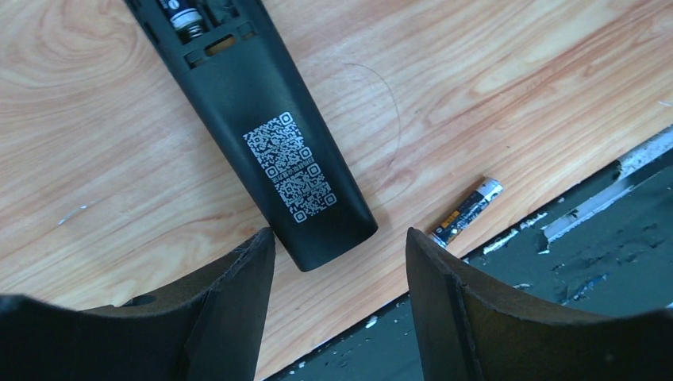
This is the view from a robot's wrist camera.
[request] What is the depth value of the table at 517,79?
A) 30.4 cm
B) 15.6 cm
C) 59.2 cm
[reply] B
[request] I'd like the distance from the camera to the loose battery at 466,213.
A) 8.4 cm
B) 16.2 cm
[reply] B
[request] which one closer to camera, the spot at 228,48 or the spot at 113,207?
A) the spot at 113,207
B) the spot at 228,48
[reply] B
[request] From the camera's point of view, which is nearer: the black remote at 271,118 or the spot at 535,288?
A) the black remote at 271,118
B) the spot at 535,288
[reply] A
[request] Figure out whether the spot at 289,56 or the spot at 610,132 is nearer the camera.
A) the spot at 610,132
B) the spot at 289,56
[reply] B
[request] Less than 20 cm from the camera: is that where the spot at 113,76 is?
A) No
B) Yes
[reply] B
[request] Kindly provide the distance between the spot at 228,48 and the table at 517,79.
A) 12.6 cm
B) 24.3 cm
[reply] A
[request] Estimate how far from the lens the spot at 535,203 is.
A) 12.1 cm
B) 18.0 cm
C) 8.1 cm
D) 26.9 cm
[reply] B
